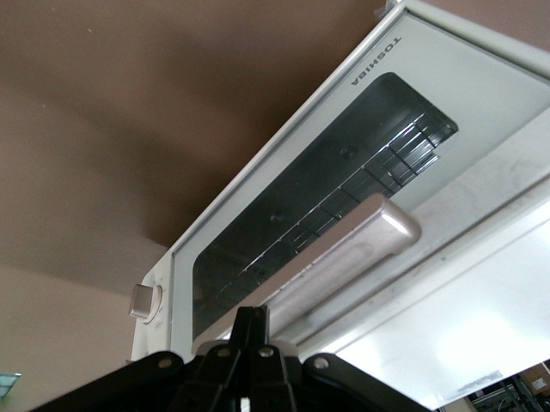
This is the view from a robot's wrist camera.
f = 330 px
The rectangular cream-white oven door near [319, 184] or the spot at [46, 227], which one's closer?
Answer: the rectangular cream-white oven door near [319, 184]
I'm trying to tell which is farther from the camera, the spot at [58, 77] or the spot at [70, 389].
Answer: the spot at [70, 389]
Find which of the spot at [503, 268] and the spot at [443, 108] lies farther from the camera.
Answer: the spot at [443, 108]
Figure out whether the spot at [513, 192] or the spot at [296, 289] is nearer the camera.
Answer: the spot at [513, 192]
Quick check: how far is the rectangular cream-white oven door near [319, 184] from the spot at [58, 77] in millimetres?
Answer: 210 millimetres
Tell me how far it is between the spot at [443, 108] and the spot at [70, 389]. Use millimetres.
Answer: 693 millimetres
